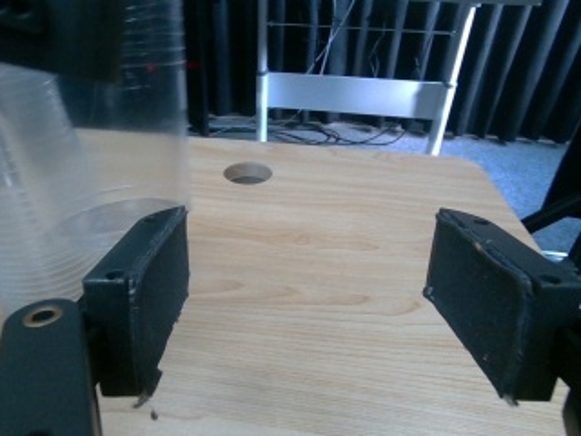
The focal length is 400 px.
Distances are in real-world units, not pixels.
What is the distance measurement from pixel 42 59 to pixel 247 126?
2.12m

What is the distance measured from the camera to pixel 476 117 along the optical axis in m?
2.06

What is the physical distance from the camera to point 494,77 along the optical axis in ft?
6.37

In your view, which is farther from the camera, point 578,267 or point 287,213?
point 578,267

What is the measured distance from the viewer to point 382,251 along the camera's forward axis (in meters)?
0.30

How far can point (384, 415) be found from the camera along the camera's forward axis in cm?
19.4

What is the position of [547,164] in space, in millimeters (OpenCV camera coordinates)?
(1179, -246, 1869)

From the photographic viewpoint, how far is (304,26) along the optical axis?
1914mm

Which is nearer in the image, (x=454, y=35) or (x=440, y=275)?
(x=440, y=275)

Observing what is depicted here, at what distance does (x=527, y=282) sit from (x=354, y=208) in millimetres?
285

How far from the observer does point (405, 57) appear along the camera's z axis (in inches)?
75.56

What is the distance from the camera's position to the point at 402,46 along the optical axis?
1900 mm

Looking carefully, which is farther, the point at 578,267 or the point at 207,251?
the point at 578,267

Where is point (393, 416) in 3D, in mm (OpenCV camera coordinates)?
(50, 97, 194)

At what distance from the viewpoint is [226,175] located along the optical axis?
40.7cm

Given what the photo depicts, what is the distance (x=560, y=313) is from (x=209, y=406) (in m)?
0.17

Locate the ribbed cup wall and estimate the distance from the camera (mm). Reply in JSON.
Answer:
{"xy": [51, 173], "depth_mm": 188}
